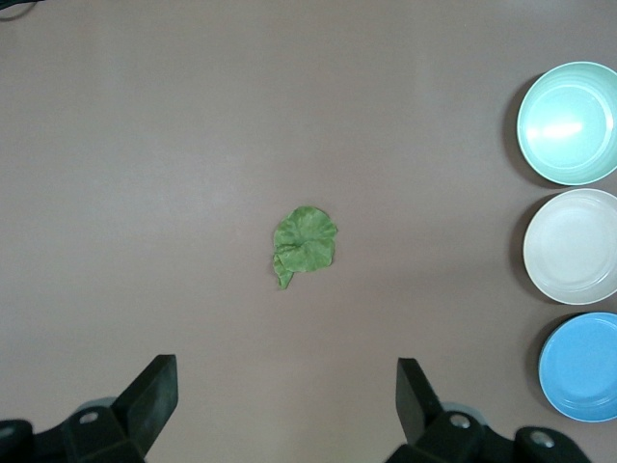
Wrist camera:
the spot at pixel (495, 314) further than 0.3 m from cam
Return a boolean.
True
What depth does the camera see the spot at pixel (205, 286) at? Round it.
0.65 m
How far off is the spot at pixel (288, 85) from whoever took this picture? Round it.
0.62 m
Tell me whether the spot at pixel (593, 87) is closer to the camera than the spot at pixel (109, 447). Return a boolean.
False
